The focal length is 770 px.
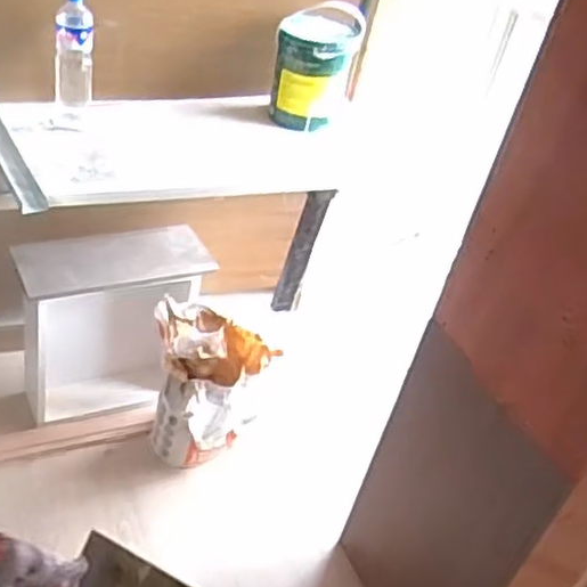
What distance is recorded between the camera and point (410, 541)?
167.6 centimetres

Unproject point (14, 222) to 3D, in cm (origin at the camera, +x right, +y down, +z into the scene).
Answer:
(-68.5, -17.4, 181.7)

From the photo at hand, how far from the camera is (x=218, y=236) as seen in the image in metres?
2.378

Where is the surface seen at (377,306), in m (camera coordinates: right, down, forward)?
(0.243, 0.039, 2.336)

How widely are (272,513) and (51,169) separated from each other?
99.5 centimetres

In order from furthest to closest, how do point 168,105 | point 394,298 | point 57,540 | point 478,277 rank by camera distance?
1. point 394,298
2. point 168,105
3. point 57,540
4. point 478,277

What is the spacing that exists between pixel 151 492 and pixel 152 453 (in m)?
0.188

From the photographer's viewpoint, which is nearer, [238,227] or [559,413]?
[559,413]

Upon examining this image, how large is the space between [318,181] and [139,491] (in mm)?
910

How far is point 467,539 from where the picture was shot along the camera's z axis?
154.0cm

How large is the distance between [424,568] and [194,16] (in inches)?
53.36

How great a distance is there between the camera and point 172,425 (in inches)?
76.23

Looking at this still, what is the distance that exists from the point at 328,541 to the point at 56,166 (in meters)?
1.103

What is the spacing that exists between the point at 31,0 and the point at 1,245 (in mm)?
574

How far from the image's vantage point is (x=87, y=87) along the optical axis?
169.0 cm

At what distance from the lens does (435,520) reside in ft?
5.226

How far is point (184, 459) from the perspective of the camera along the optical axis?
1.955 meters

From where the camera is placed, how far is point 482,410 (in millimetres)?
1415

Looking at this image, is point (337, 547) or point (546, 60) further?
point (337, 547)

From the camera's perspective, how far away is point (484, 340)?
4.521 ft

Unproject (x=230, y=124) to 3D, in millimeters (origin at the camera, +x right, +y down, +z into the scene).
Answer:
(-157, -414, 1895)

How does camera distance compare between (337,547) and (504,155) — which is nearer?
(504,155)

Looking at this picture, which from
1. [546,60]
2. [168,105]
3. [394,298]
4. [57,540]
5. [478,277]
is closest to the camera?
[546,60]
